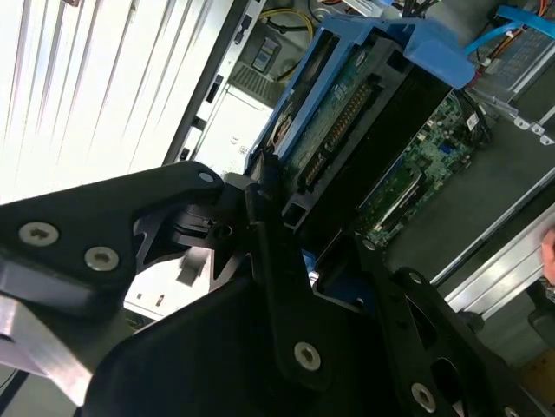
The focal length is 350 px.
what is distance of the point at (434, 343) to the camera
(1) 23 mm
(2) 47 mm
(3) 94 mm
(4) 191 mm
-> (3) 94 mm
How far does the camera sit from the point at (505, 335)?
(1) 944 mm
(2) 226 mm
(3) 462 mm
(4) 1929 mm
-> (4) 1929 mm
Hey, which is nearer the camera, the point at (268, 211) or the point at (199, 260)?
(1) the point at (268, 211)
(2) the point at (199, 260)
-> (1) the point at (268, 211)
What's the camera depth reading for the point at (185, 354)?
(1) 61 mm
(2) 109 mm
-> (1) 61 mm
